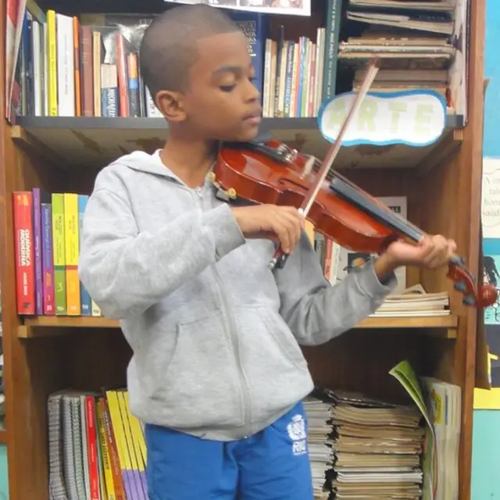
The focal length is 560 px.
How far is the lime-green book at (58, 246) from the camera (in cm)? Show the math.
Edge pixels: (57, 193), (61, 315)
True size: about 23.8 cm
Size in the image = sqrt((61 - 57)^2 + (315 - 193)^2) = 122 px
Distance from the camera = focal length * true size / size in the image = 560 * 23.8 / 122 = 109.2 cm
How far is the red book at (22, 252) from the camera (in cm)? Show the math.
Edge pixels: (22, 191), (26, 315)
True size: about 23.9 cm
Size in the image = sqrt((26 - 22)^2 + (315 - 191)^2) = 124 px
Distance from the camera = focal length * true size / size in the image = 560 * 23.9 / 124 = 107.9 cm
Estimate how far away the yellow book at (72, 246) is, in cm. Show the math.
Edge pixels: (71, 193), (74, 315)
True size: about 23.8 cm
Size in the image = sqrt((74 - 71)^2 + (315 - 193)^2) = 122 px
Distance from the camera = focal length * true size / size in the image = 560 * 23.8 / 122 = 109.2 cm
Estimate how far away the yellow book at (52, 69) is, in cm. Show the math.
Edge pixels: (51, 10), (53, 116)
True size: about 20.7 cm
Size in the image = sqrt((53 - 51)^2 + (116 - 10)^2) = 106 px
Distance from the camera = focal length * true size / size in the image = 560 * 20.7 / 106 = 109.4 cm
